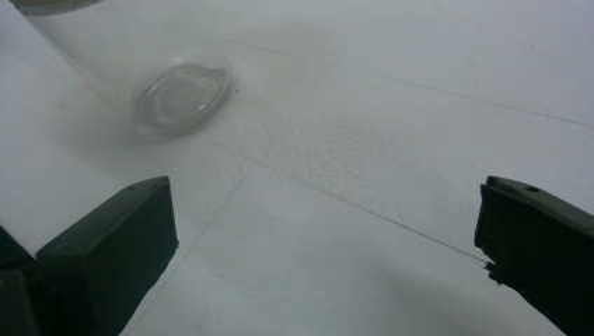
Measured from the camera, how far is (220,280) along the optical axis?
0.474 feet

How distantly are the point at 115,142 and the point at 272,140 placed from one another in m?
0.115

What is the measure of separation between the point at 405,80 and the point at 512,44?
7.5cm

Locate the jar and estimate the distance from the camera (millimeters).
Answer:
(150, 77), 234 millimeters

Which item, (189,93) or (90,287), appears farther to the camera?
(189,93)

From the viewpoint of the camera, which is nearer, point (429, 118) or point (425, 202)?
point (425, 202)

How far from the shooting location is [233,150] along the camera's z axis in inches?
7.42

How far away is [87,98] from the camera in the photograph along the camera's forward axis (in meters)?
0.248

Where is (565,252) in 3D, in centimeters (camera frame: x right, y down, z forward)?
(5.7, 1.8, 6.4)

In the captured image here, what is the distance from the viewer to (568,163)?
147mm

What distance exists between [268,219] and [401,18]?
0.186m

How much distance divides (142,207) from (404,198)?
12.0 cm

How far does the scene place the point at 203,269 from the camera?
5.87 inches

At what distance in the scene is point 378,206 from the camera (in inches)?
5.95

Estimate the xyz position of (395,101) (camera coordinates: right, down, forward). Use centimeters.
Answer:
(6.1, -4.1, 18.7)

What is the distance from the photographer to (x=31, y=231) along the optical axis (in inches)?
7.15

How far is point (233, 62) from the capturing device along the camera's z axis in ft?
0.785

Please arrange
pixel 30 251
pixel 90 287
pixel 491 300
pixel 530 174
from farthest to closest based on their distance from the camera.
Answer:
pixel 30 251 > pixel 530 174 > pixel 491 300 > pixel 90 287
